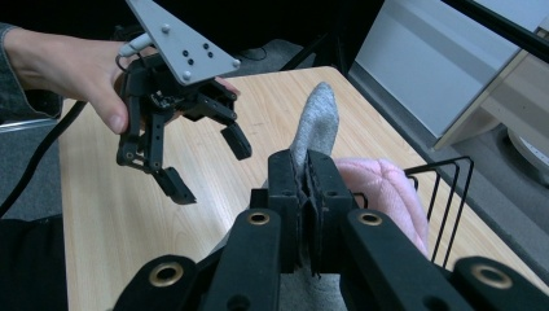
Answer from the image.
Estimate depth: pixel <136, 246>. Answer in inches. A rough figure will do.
14

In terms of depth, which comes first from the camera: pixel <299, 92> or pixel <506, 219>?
pixel <299, 92>

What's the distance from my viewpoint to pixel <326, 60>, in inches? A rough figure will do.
66

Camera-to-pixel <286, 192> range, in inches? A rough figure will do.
3

